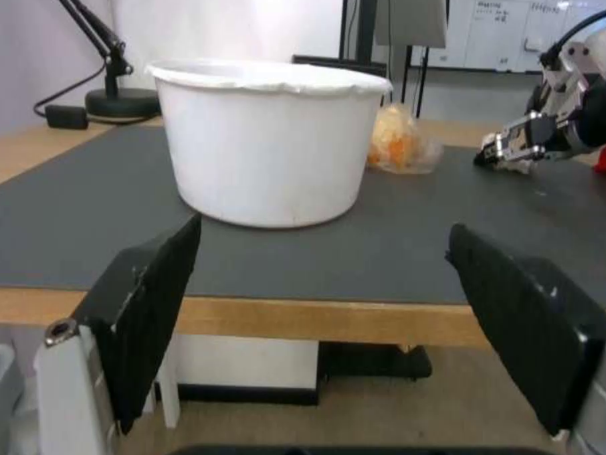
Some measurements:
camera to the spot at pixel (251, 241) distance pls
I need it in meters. 0.260
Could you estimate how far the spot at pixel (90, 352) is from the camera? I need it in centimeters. 7.1
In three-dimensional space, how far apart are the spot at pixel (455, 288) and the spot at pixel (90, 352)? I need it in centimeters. 22.6
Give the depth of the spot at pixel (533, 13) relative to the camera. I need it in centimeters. 256.8
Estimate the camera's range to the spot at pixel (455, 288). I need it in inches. 9.2
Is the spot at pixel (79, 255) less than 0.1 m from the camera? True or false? False.
